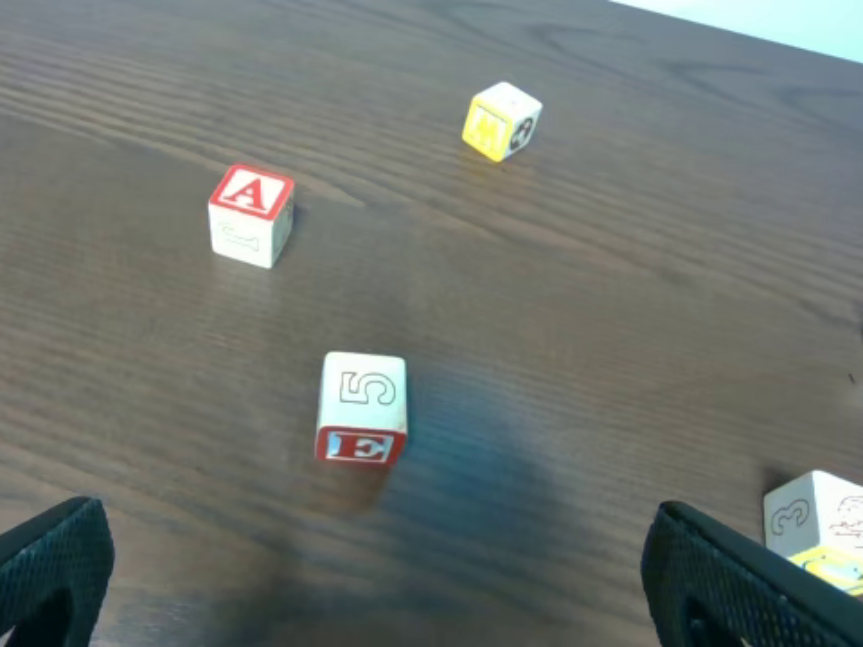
Query: Which side of the drawing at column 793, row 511, left or right in the camera view, faces away from the cube at column 250, row 203?
(a) left
(b) right
Result: b
Query: Tapping the drawing on its left edge sends it which way, away from the centre or toward the centre of the image?
(a) toward the centre
(b) away from the centre
Result: b
Query: If I slice the image with a vertical cut through the gripper, which piece, left or right, would contain the cube at column 250, row 203?
(a) right
(b) left
Result: b
Query: If a scanner read this picture from top to bottom, which of the cube at column 250, row 203 or the drawing would get scanned last?
(a) the cube
(b) the drawing
Result: b
